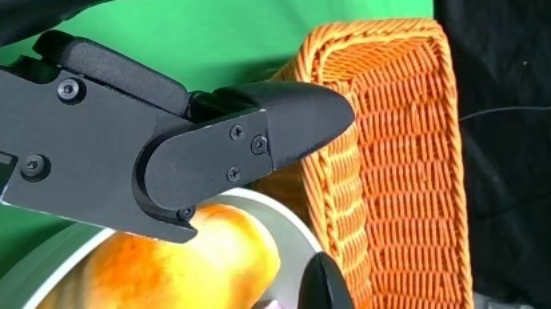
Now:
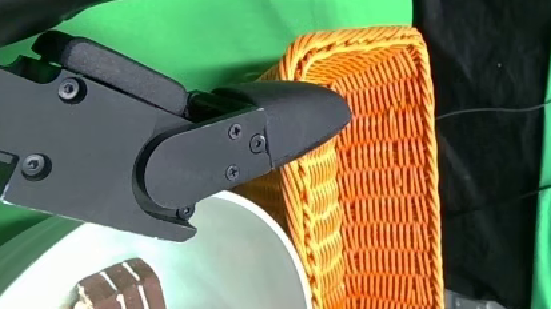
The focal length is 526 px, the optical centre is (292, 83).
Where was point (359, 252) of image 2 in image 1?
[385, 249]
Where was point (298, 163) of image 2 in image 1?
[318, 152]
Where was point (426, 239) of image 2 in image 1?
[452, 234]
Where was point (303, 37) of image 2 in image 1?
[320, 28]
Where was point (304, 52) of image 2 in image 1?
[322, 42]
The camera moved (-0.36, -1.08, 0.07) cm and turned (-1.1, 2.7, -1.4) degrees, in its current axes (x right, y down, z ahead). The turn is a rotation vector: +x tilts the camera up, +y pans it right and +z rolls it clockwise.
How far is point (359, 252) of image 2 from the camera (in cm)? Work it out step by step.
Same point in image 1: (385, 249)
Lens distortion: small
With the camera's turn undone = (385, 249) rotated by (1.1, -2.7, 1.4) degrees = (355, 239)
Shift in y = 239 − 252 = -13 px
Pixels from centre = 239 − 83 = 156 px
Depth = (focal length × move down − pixels from centre × move ahead) ÷ shift = (526 × (-1.08) − 156 × 0.07) ÷ (-13) = (-568.08 − 10.92) ÷ (-13) = -579 ÷ (-13) = 44.5 cm
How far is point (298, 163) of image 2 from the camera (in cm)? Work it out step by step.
Same point in image 1: (318, 152)
Lens distortion: small
With the camera's turn undone = (318, 152) rotated by (1.1, -2.7, 1.4) degrees = (292, 142)
Shift in y = 142 − 163 = -21 px
Pixels from centre = 142 − 83 = 59 px
Depth = (focal length × move down − pixels from centre × move ahead) ÷ shift = (526 × (-1.08) − 59 × 0.07) ÷ (-21) = (-568.08 − 4.13) ÷ (-21) = -572.21 ÷ (-21) = 27.2 cm
